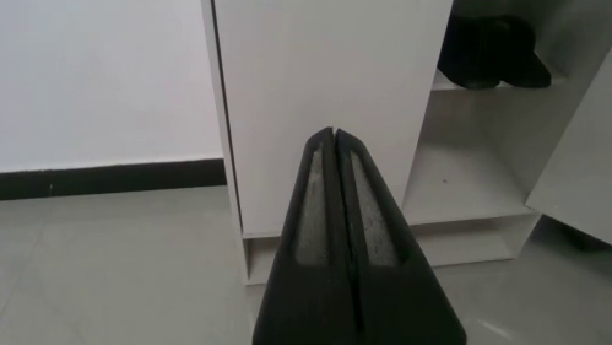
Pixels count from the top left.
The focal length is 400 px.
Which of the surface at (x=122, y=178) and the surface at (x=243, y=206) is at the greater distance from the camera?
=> The surface at (x=122, y=178) is the farther one.
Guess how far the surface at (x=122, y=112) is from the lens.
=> Depth: 27.5 inches.
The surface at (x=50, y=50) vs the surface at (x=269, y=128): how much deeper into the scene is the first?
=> Looks like 6.7 inches.
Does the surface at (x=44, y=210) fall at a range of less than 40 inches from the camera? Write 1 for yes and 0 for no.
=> 1
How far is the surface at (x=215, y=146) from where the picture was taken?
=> Around 30.3 inches.
